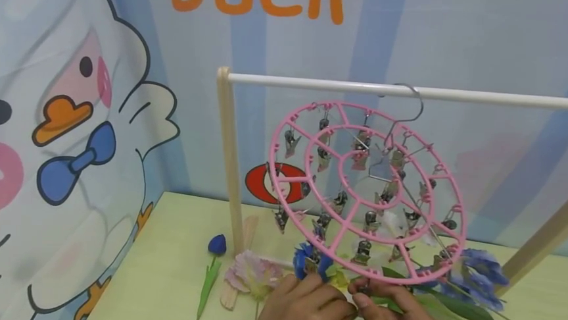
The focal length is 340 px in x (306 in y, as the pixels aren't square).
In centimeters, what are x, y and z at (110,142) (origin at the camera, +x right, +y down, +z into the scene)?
(-27.2, -3.0, 50.1)

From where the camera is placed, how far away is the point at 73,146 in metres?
0.424

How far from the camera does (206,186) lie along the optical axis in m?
0.805

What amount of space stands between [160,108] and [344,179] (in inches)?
15.43

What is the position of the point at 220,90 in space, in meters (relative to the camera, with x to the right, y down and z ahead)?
(-0.076, -0.092, 0.396)

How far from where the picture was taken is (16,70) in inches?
12.40

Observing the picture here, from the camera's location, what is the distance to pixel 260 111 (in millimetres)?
612

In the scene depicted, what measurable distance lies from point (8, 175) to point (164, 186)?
0.464m

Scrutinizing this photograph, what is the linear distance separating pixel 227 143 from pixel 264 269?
28.8 cm

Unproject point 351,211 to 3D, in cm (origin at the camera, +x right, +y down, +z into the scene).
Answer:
(8.2, 7.0, 44.0)

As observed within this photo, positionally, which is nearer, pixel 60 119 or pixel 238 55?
pixel 60 119

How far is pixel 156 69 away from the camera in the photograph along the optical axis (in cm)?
58.1

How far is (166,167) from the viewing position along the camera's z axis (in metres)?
0.763

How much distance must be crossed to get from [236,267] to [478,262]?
37.8cm

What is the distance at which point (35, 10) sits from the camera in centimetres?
31.2

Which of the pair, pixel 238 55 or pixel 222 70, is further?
pixel 238 55

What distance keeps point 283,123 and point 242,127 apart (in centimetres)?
18.0

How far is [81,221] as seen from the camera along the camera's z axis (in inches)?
18.82

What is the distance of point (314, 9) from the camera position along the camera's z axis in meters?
0.478

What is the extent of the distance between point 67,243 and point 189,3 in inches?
16.97
